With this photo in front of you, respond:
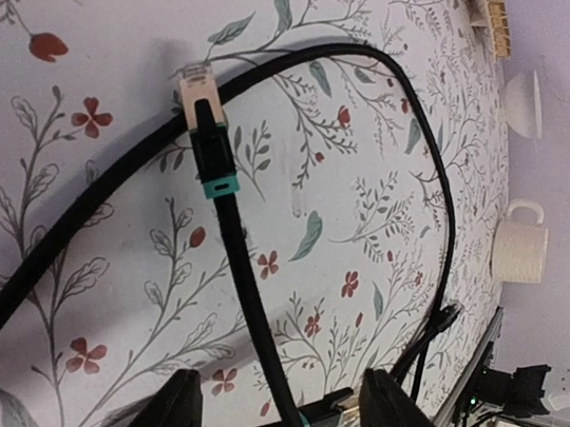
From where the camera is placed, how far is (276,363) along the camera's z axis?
0.375 ft

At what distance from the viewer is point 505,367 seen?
28.02 inches

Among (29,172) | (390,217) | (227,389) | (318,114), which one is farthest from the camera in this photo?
(390,217)

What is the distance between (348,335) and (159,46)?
0.18 metres

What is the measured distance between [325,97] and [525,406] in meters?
0.59

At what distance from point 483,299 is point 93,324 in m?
0.56

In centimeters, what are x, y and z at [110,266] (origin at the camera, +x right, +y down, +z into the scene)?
(-5.5, 1.7, 10.4)

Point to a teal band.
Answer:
[222,187]

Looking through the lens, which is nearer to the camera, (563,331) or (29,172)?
(29,172)

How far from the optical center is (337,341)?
19.9 centimetres

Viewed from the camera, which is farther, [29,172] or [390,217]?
[390,217]

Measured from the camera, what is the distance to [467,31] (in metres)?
0.36

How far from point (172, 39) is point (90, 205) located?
0.206 feet

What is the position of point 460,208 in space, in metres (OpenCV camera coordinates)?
(0.186, -0.005, 0.351)

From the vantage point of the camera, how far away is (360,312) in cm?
21.5

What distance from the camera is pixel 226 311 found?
13.9 centimetres

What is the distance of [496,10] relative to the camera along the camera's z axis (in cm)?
41.3

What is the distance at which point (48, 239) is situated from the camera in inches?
3.41
